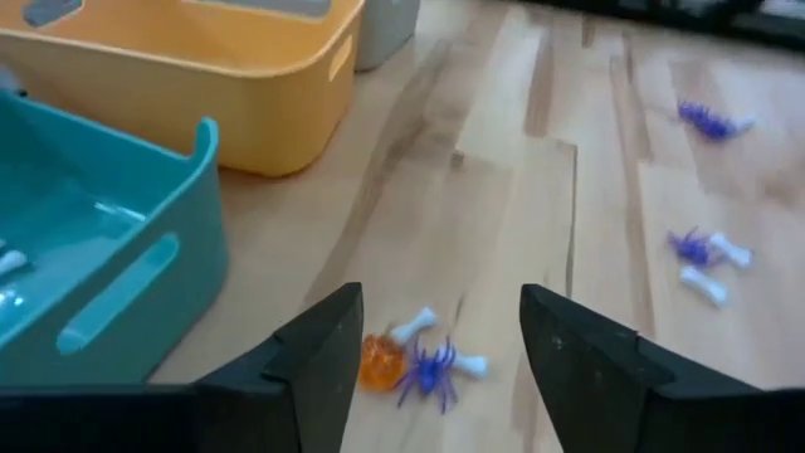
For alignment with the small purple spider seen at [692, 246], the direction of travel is right.
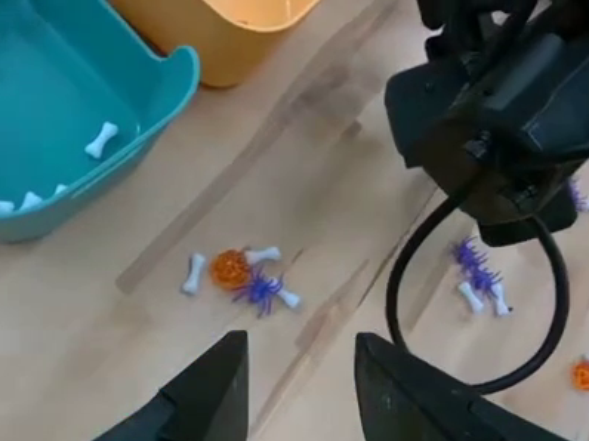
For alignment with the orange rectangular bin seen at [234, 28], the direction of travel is left.
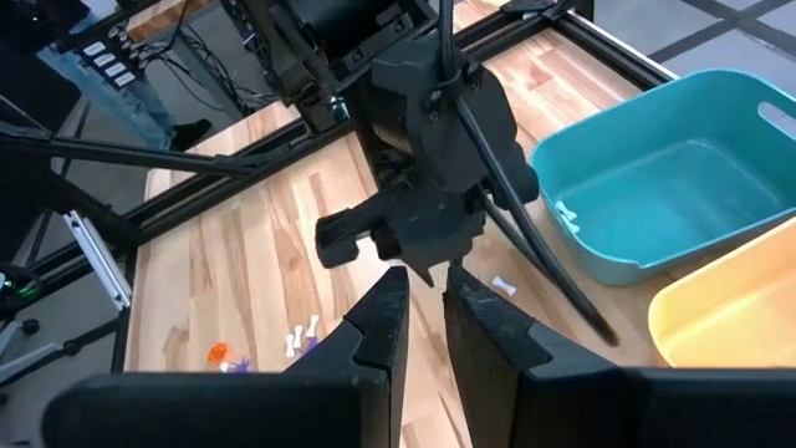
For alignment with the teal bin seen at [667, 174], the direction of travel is right.
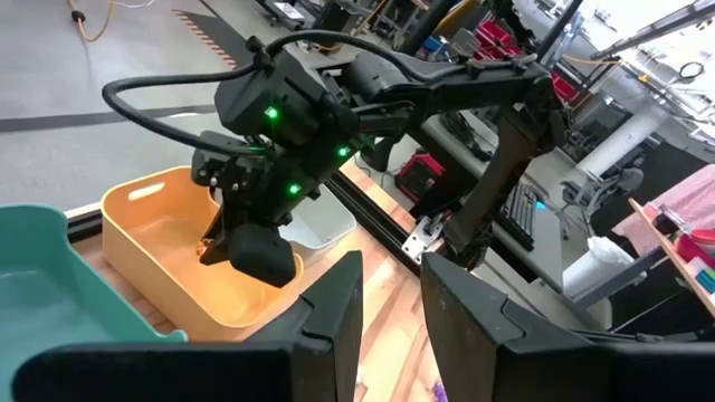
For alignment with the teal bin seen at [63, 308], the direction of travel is left.
